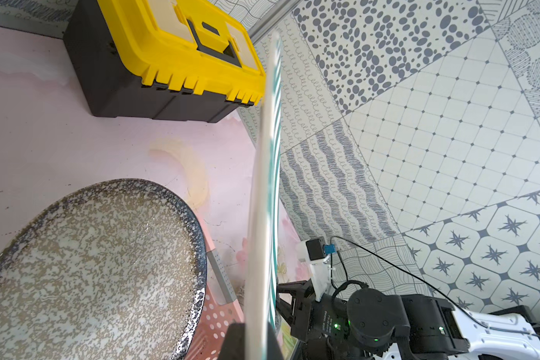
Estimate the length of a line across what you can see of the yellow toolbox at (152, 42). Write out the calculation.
Physical size ≈ 35.5 cm
Opposite edges: (63, 38), (253, 47)
Size in pixels = √((253 − 63)² + (47 − 38)²) = 190 px
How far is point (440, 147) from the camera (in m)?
0.647
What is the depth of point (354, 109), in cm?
72.4
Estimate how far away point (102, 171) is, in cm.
39.7
